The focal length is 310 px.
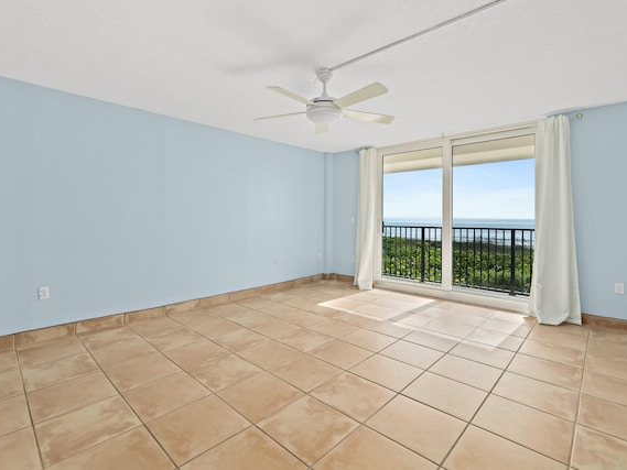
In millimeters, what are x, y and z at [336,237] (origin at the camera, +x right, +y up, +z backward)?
(437, -42, -5911)

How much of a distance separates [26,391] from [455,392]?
9.68ft

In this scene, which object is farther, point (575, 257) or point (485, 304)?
point (485, 304)

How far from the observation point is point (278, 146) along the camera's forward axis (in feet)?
16.5

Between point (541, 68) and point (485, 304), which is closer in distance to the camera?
point (541, 68)

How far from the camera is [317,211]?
5.79 m

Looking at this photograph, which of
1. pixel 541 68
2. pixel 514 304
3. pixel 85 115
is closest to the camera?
pixel 541 68

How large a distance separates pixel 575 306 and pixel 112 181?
5.30 m

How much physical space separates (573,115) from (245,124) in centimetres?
385

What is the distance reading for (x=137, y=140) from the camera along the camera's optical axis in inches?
136

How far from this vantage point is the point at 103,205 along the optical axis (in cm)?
322

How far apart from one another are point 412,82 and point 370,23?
3.29 feet

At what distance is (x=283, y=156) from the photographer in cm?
513

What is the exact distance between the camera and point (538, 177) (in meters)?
3.77

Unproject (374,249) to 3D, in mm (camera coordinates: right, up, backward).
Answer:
(1026, -243, -5276)

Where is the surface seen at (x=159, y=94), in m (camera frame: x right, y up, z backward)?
(-1.53, 1.40, -3.02)

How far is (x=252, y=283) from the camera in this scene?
4.70 meters

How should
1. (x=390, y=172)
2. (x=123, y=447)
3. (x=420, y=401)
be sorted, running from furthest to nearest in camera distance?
(x=390, y=172) → (x=420, y=401) → (x=123, y=447)

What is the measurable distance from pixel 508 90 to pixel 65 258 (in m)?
4.60

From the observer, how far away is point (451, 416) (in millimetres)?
1881

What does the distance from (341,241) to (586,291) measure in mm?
3467

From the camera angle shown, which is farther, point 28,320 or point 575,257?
point 575,257

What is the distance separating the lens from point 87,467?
1437 millimetres
